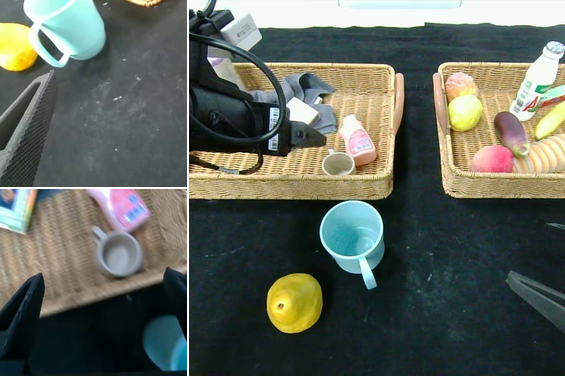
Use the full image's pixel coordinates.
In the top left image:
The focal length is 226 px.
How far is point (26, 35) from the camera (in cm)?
33.6
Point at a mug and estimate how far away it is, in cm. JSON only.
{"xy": [69, 16], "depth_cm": 25.6}
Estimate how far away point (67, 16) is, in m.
0.26
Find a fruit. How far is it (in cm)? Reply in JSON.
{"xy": [7, 44], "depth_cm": 31.9}
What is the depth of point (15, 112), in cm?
9.7
